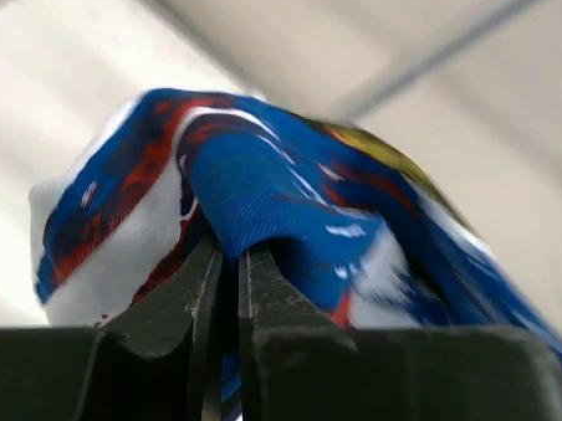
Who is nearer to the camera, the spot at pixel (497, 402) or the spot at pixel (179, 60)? spot at pixel (497, 402)
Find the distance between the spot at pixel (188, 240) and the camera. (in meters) 0.161
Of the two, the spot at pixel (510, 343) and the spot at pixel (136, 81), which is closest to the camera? spot at pixel (510, 343)
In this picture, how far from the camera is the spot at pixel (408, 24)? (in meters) 0.582
